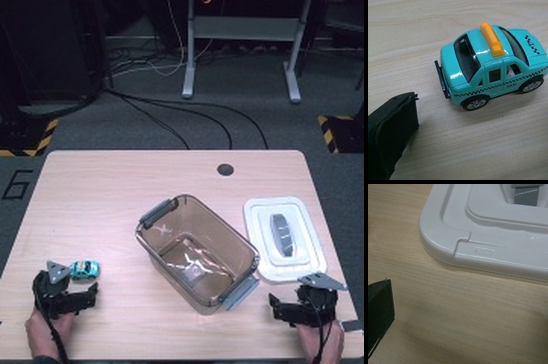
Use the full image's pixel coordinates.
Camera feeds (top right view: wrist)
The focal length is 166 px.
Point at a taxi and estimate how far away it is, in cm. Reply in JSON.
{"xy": [492, 67], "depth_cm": 8.3}
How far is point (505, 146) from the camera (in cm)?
9.5
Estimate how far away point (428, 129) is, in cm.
10.0
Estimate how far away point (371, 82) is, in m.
0.12
